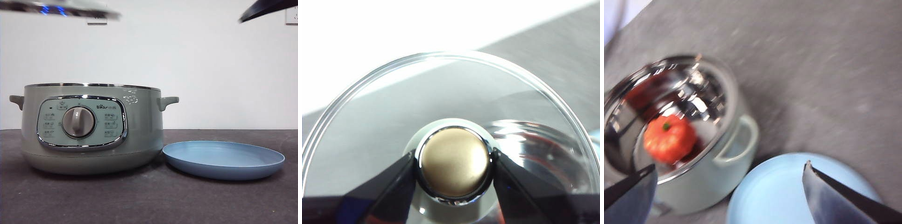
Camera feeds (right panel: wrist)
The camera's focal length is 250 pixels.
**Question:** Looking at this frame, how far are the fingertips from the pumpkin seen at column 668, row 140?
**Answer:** 24.6 cm

